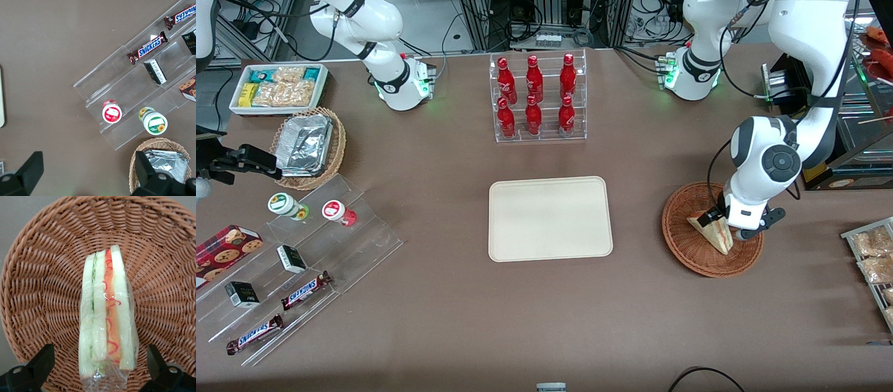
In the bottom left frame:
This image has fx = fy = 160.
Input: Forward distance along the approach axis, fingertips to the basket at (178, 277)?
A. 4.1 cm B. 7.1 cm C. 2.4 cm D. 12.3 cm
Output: B.
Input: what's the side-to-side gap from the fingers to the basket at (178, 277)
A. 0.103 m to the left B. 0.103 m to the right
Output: B.
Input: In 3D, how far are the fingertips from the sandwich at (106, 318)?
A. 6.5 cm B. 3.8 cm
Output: B.
